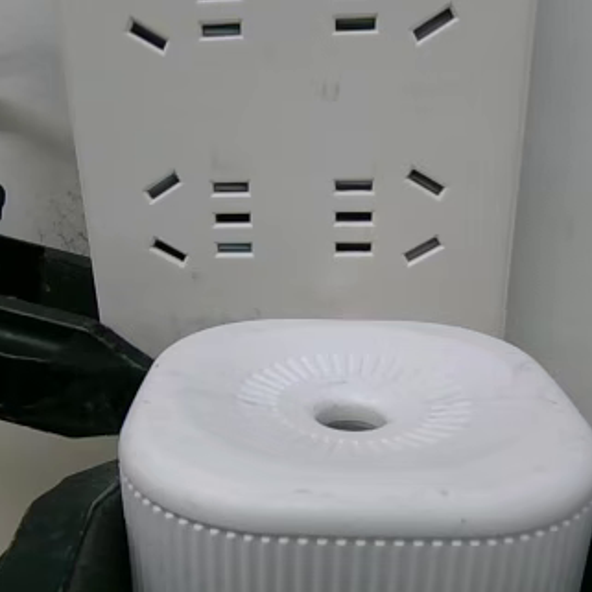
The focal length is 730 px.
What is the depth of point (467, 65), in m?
0.118
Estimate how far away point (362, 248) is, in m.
0.135
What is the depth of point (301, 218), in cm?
13.3
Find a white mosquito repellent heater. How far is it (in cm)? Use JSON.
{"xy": [358, 511], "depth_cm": 6.9}
